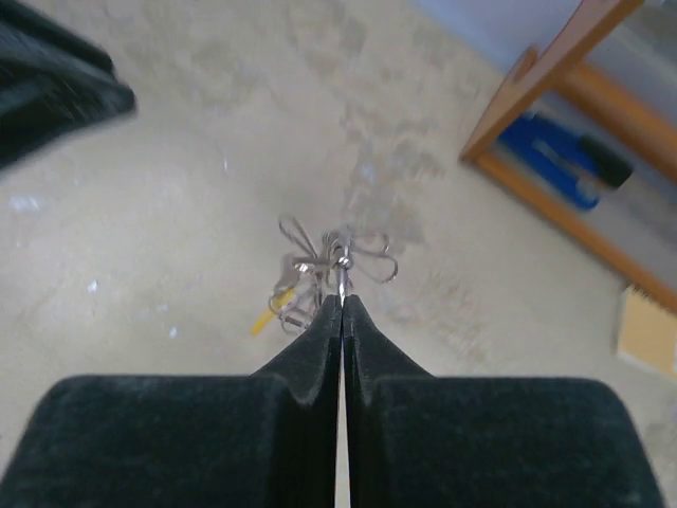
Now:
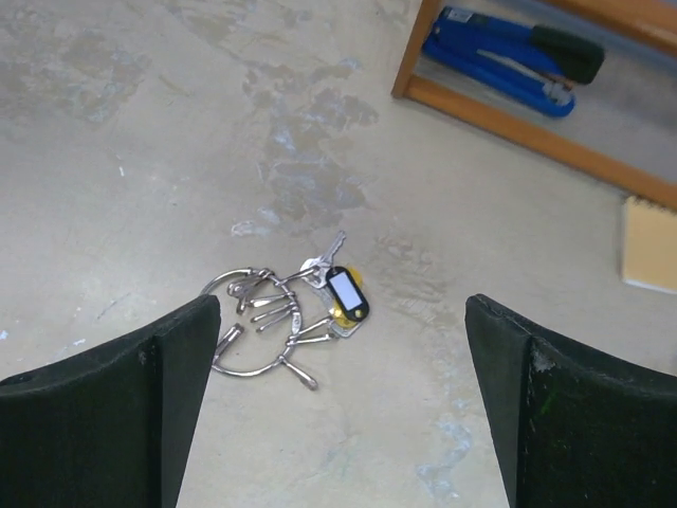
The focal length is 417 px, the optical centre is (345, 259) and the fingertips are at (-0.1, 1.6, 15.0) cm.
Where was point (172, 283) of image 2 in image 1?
[252, 273]
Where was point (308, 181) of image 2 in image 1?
[382, 213]
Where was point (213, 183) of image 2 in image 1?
[302, 195]
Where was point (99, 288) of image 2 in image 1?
[189, 262]
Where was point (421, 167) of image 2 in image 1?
[473, 223]
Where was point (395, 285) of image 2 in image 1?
[440, 317]
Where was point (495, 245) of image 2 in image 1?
[522, 301]
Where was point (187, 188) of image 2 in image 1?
[279, 194]
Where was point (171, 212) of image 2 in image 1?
[263, 211]
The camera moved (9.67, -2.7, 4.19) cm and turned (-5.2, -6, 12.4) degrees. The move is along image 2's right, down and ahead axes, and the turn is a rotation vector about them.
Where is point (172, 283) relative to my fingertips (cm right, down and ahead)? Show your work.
Same point in image 1: (252, 273)
Lens distortion: small
Without the rotation = (252, 273) rotated by (5.2, 6, -12.4) degrees = (298, 250)
Shift in x = 298 - 172 = 126 px
Pixels from centre = 298 - 345 = -47 px
Depth = (focal length × move right - pixels from centre × move ahead) / shift = (417 × 9.67 - (-47) × 4.19) / 126 = (4032.39 - (-196.93)) / 126 = 4229.32 / 126 = 33.6 cm
Right of the camera = (x - centre x) × depth / focal length = (172 - 345) × 33.6 / 417 = -13.9 cm
Down from the camera = (y - centre y) × depth / focal length = (283 - 259) × 33.6 / 417 = 1.9 cm
From the fingertips = (right, down, depth) - fingertips = (-13.9, 1.9, 33.6) - (-0.1, 1.6, 15.0) = (-13.8, 0.3, 18.6) cm
Between the fingers? no
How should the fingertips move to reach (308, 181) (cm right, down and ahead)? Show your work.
Same point in image 1: (382, 213)
Lens distortion: small
Without the rotation = (382, 213) rotated by (5.2, 6, -12.4) degrees = (412, 162)
Shift in x = 412 - 308 = 104 px
Pixels from centre = 412 - 345 = 67 px
Depth = (focal length × move right - pixels from centre × move ahead) / shift = (417 × 9.67 - 67 × 4.19) / 104 = (4032.39 - 280.73) / 104 = 3751.66 / 104 = 36.1 cm
Right of the camera = (x - centre x) × depth / focal length = (308 - 345) × 36.1 / 417 = -3.2 cm
Down from the camera = (y - centre y) × depth / focal length = (181 - 259) × 36.1 / 417 = -6.8 cm
From the fingertips = (right, down, depth) - fingertips = (-3.2, -6.8, 36.1) - (-0.1, 1.6, 15.0) = (-3.1, -8.4, 21.1) cm
Between the fingers? no
